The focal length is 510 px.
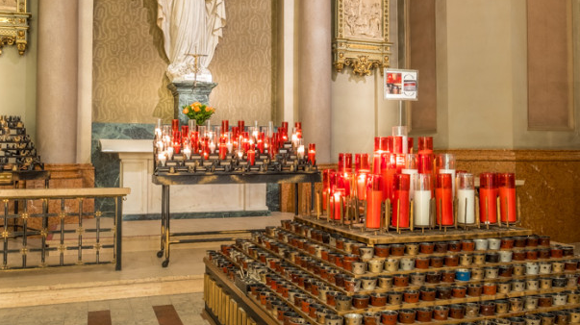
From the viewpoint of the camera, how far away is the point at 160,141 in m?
4.65

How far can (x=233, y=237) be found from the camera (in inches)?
216

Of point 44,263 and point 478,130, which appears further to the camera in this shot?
point 478,130

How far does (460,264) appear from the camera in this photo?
92.3 inches

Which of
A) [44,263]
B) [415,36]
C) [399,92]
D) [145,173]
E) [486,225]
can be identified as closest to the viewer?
[486,225]

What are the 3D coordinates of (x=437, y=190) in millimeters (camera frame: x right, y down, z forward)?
(737, 141, 2590)

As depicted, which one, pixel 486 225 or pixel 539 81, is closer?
pixel 486 225

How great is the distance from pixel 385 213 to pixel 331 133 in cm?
523

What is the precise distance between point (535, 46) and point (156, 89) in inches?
204

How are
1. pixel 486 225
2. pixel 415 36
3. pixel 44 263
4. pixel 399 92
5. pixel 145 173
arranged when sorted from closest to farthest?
pixel 486 225
pixel 44 263
pixel 399 92
pixel 145 173
pixel 415 36

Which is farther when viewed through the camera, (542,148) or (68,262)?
(542,148)

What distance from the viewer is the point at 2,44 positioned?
20.8ft

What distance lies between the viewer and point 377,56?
801cm

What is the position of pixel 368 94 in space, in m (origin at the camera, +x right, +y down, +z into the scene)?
(1.25, -1.08, 8.11)

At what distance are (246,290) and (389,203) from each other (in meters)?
0.81

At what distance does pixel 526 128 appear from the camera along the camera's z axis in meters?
6.59

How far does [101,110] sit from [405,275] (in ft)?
19.4

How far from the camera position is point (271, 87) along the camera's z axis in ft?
26.3

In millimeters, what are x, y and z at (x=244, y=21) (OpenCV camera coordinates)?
(-704, -2189, 7815)

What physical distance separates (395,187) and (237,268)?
1033 millimetres

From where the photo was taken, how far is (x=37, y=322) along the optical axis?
11.6ft

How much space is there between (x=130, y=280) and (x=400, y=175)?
271 centimetres

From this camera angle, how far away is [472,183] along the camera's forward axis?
8.62 ft
